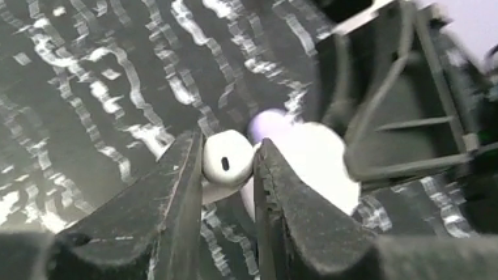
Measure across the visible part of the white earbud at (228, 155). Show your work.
Physical size ≈ 1.8 cm
Endpoints: (228, 131), (228, 195)
Apparent size = 195 - 131 = 64 px
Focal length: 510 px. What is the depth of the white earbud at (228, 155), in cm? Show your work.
Distance from the camera = focal length · physical size / apparent size = 510 · 1.8 / 64 = 14.3 cm
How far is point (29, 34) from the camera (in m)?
0.39
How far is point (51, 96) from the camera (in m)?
0.38
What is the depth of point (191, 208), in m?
0.11
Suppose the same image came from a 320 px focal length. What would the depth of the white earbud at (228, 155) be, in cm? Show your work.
Distance from the camera = focal length · physical size / apparent size = 320 · 1.8 / 64 = 9.0 cm
